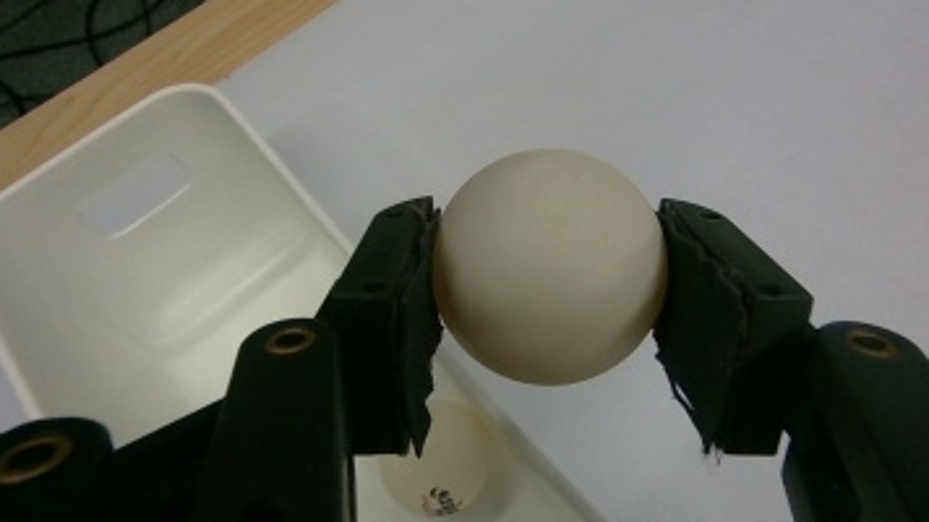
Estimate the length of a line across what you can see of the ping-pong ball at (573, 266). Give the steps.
Actual span ≈ 3.7 cm
Edge pixels: (434, 266), (664, 266)
Apparent span = 664 − 434 = 230 px
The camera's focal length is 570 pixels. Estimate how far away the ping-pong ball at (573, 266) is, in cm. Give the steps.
Depth = focal length × actual span ÷ apparent span = 570 × 3.7 ÷ 230 = 9.2 cm
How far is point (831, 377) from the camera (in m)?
0.07
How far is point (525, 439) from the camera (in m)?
0.22
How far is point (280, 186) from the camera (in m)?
0.25
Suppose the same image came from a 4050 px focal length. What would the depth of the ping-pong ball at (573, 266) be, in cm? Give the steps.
Depth = focal length × actual span ÷ apparent span = 4050 × 3.7 ÷ 230 = 65.2 cm
